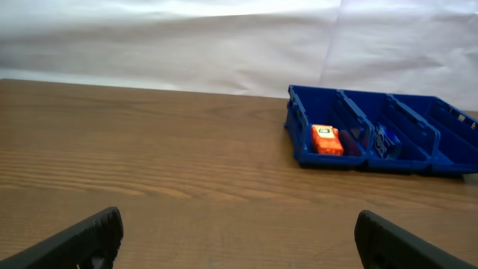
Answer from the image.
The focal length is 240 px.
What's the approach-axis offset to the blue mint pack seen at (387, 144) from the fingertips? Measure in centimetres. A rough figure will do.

29 centimetres.

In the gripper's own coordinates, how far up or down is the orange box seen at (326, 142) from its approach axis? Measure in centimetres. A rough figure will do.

10 centimetres down.

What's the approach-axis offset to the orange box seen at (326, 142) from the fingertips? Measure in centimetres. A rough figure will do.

27 centimetres.

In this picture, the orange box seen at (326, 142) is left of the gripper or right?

Right.

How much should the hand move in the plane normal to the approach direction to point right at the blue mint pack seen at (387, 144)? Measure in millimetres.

233 millimetres to the right, 116 millimetres down.

